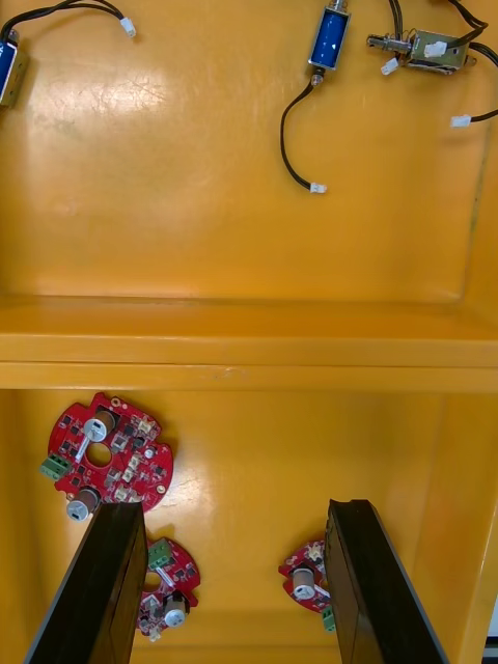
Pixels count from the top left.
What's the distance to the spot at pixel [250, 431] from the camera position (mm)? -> 291 mm
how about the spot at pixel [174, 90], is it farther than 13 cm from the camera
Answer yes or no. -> yes
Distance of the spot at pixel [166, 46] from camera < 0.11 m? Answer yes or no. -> no
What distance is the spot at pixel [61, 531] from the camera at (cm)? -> 31.1 cm
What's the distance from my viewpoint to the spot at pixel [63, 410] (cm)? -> 28.4 cm
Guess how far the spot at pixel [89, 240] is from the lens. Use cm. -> 25.3 cm
